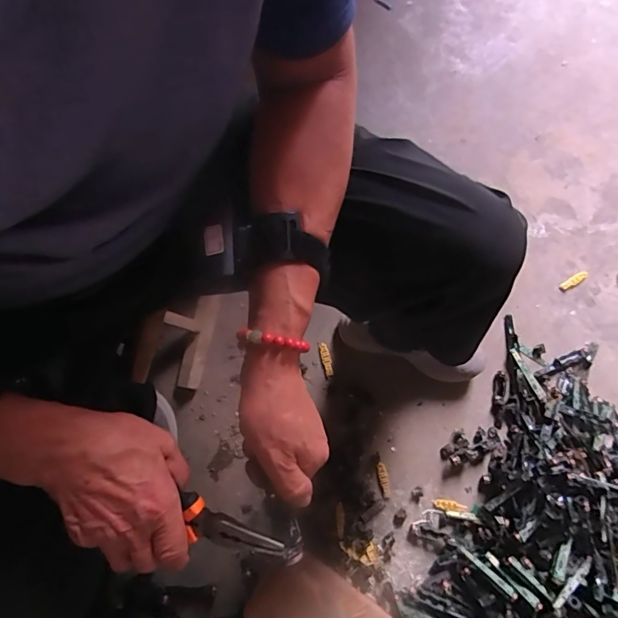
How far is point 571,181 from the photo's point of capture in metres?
0.870

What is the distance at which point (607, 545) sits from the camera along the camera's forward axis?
68.1 centimetres

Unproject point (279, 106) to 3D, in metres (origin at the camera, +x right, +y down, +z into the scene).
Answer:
(-0.022, -0.152, 0.326)

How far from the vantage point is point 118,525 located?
303 mm

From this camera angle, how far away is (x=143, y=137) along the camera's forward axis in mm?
283

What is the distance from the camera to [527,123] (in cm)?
88.4

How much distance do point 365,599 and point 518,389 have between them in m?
0.434

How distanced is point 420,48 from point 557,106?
0.301 meters

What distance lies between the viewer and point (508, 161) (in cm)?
88.6

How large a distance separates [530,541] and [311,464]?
1.884 ft

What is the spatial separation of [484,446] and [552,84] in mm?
725

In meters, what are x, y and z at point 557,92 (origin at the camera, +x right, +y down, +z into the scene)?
(0.499, -0.435, 0.876)

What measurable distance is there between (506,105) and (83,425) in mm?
969

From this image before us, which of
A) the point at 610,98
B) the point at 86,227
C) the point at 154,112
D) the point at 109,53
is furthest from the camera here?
the point at 610,98

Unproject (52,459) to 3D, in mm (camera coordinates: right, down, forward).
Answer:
(-169, 99, 287)

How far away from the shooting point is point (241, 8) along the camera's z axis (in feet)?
0.810

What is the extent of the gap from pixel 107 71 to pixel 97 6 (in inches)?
1.31

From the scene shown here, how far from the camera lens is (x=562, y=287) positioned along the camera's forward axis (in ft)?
2.685

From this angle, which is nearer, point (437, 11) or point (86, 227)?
point (86, 227)

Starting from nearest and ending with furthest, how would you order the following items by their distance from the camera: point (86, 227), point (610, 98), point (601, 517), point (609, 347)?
1. point (86, 227)
2. point (601, 517)
3. point (609, 347)
4. point (610, 98)

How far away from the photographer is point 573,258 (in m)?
0.839

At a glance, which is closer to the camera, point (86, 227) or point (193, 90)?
point (193, 90)

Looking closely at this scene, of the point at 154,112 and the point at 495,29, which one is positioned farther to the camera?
the point at 495,29
